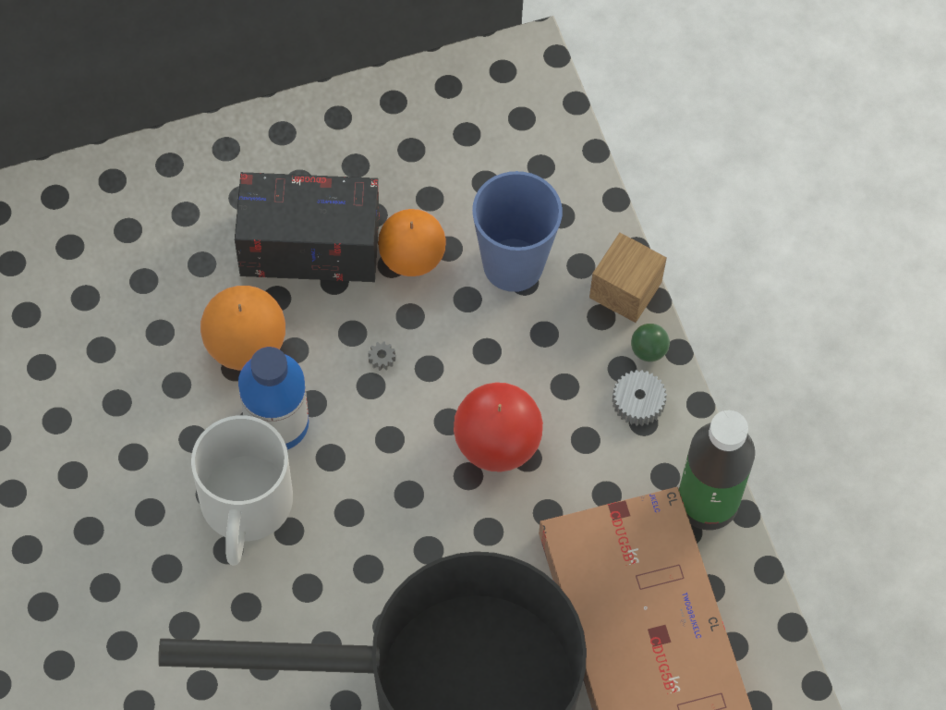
Input: Is the bottle at (275, 393) located more distant from the camera compared to the spot at pixel (696, 302)?
Output: no
Input: Tell me which of the spot at pixel (297, 405) and the spot at pixel (619, 155) is more distant from the lens.
Output: That's the spot at pixel (619, 155).
Input: What's the 3D distance the spot at pixel (676, 597) to the bottle at (275, 393)?
Output: I get 0.37 metres.
Input: Give me the range from the camera to the cube at (627, 277).
Output: Roughly 2.09 metres.
